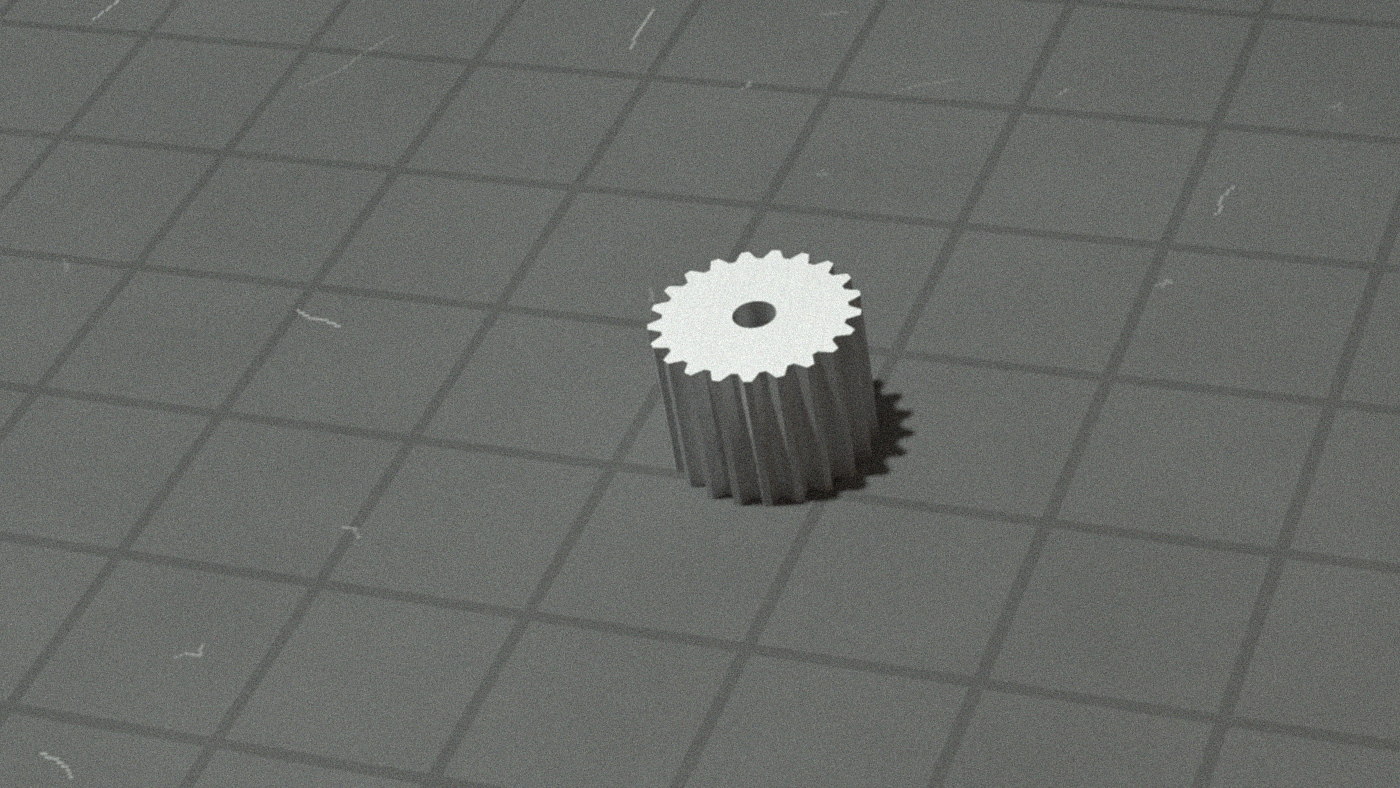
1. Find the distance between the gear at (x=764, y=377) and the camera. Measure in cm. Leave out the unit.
43.1
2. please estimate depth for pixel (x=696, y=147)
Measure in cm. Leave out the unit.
51.2
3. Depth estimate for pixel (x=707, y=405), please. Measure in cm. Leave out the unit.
43.6
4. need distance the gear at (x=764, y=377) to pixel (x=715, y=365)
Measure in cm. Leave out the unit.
0.7
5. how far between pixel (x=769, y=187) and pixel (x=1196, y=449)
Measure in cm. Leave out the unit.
9.2
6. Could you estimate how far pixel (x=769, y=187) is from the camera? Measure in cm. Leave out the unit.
50.1
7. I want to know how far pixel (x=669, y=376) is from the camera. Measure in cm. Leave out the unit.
43.6
